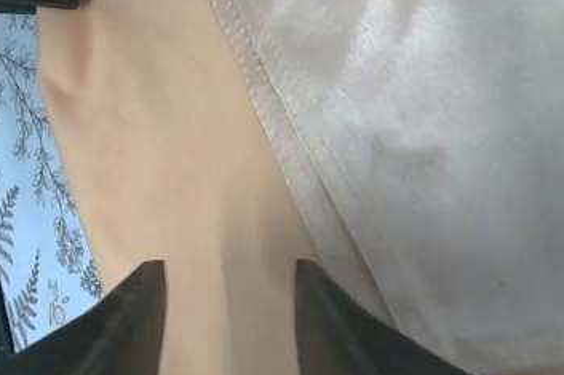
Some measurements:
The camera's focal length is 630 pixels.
**Question:** For the cloth seen at <355, 51>, what's the left/right correction for the gripper? (in centimetres) Answer in JSON. Count right as positive.
**Answer:** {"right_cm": 3.1}

